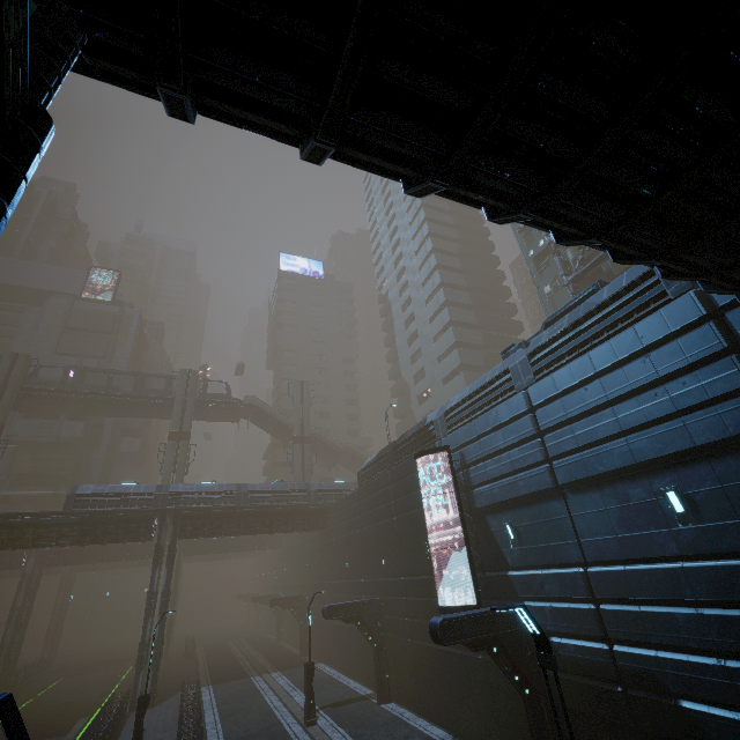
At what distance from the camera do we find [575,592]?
1128 centimetres

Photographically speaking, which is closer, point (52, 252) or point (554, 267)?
point (554, 267)

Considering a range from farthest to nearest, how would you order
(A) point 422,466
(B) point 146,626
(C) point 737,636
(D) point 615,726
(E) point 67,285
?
1. (E) point 67,285
2. (B) point 146,626
3. (A) point 422,466
4. (D) point 615,726
5. (C) point 737,636

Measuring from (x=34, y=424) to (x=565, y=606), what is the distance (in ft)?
192

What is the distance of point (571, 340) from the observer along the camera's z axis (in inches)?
512

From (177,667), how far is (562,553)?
41067 mm

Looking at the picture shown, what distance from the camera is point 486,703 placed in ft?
47.0

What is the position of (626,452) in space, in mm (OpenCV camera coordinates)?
(7165, 2313, 10352)

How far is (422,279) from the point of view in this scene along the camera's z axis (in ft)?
168

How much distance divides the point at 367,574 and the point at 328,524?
8.49 m

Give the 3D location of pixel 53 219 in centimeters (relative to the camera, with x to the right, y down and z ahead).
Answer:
(-6779, -3234, 7931)

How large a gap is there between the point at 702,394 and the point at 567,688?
955cm

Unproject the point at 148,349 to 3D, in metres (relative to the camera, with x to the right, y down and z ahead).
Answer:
(-43.24, -3.95, 72.25)

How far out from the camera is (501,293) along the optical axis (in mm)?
51031

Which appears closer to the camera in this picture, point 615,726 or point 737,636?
point 737,636

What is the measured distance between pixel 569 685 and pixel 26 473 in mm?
60001

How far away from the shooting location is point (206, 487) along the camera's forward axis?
3050 centimetres

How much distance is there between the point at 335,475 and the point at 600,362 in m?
53.6

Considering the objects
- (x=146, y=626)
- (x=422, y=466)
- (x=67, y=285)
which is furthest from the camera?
(x=67, y=285)

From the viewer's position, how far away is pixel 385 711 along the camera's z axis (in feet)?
62.7

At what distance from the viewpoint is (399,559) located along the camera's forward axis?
70.6 feet

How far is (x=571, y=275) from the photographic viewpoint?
85.8 ft

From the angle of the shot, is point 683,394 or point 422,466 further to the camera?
point 422,466
